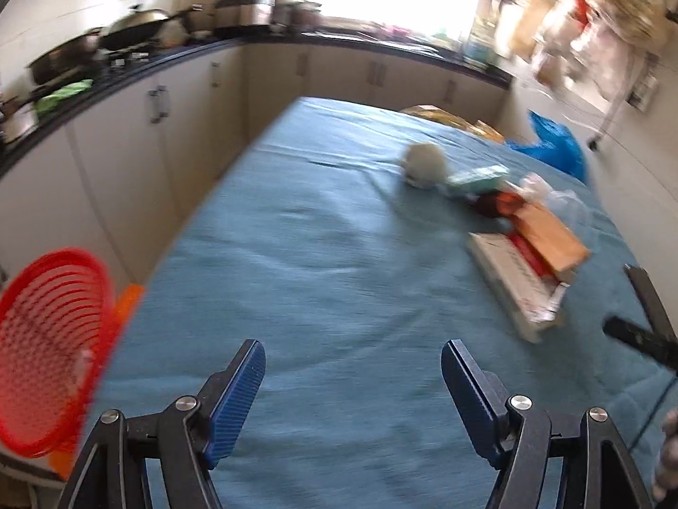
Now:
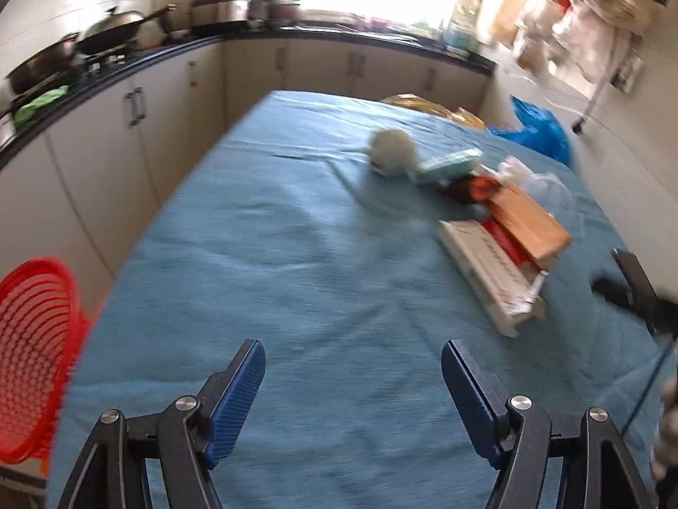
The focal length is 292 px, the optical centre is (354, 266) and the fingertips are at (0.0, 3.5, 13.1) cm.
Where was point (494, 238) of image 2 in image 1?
[519, 251]
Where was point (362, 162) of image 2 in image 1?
[395, 174]
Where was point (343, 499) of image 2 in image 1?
[387, 490]
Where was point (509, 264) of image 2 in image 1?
[532, 275]
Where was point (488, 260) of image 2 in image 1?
[513, 272]
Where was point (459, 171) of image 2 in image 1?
[488, 187]
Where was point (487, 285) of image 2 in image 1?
[513, 294]
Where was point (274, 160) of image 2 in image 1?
[310, 166]
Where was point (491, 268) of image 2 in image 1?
[516, 279]
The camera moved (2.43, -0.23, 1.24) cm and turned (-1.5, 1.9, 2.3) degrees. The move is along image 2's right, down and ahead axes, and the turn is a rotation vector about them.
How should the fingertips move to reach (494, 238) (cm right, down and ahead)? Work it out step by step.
In image 1: (519, 251)
Lens distortion: too large to triangulate
Depth by eye ≈ 26.2 cm
Right of the camera ≈ 13.8 cm
Down from the camera ≈ -2.8 cm
Offset = (right, down, depth) − fingertips = (13.8, -2.8, 26.2) − (0.0, 3.5, 13.1) = (13.8, -6.3, 13.1) cm
Is that point where the fingertips would close? no
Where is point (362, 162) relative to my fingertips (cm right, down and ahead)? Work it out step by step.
In image 1: (395, 174)
Lens distortion: small
Without the rotation = (395, 174) rotated by (1.5, -1.9, -2.3) degrees = (382, 165)
Disparity in x = 382 − 362 = 20 px
Pixels from centre = 382 − 354 = 28 px
Depth = (focal length × move right − pixels from centre × move ahead) / disparity = (292 × 2.43 − 28 × 1.24) / 20 = (709.56 − 34.72) / 20 = 674.84 / 20 = 33.7 cm
Right of the camera ≈ 1.0 cm
Down from the camera ≈ -12.6 cm
Offset = (right, down, depth) − fingertips = (1.0, -12.6, 33.7) − (0.0, 3.5, 13.1) = (1.0, -16.1, 20.6) cm
Is that point where the fingertips would close? no
